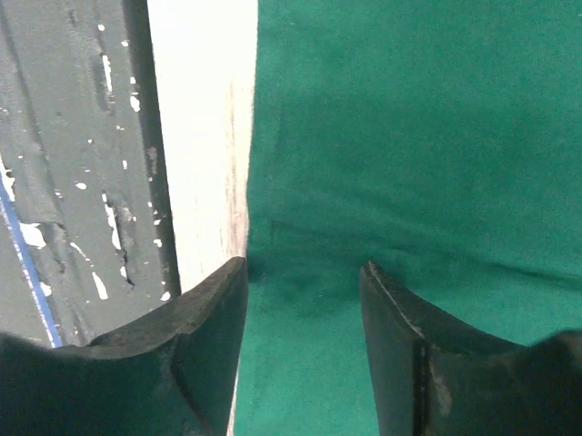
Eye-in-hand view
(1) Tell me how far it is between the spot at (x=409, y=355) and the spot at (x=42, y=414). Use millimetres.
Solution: 51 mm
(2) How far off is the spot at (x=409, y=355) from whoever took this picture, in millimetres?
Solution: 65 mm
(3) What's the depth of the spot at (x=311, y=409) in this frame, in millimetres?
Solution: 190 mm
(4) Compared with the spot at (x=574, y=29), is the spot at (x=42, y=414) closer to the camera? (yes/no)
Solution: yes
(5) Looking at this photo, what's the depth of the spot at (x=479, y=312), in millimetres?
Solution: 149 mm
